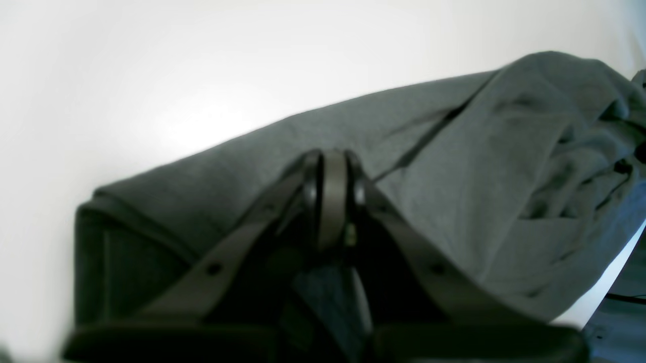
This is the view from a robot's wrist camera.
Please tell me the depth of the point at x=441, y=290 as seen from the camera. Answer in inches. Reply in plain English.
The point at x=441, y=290 appears at a camera distance of 2.4 inches.
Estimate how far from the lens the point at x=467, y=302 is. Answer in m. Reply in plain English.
From the lens, the point at x=467, y=302 is about 0.058 meters away.
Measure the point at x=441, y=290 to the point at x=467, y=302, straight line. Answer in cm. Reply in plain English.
The direct distance between the point at x=441, y=290 and the point at x=467, y=302 works out to 0.5 centimeters.
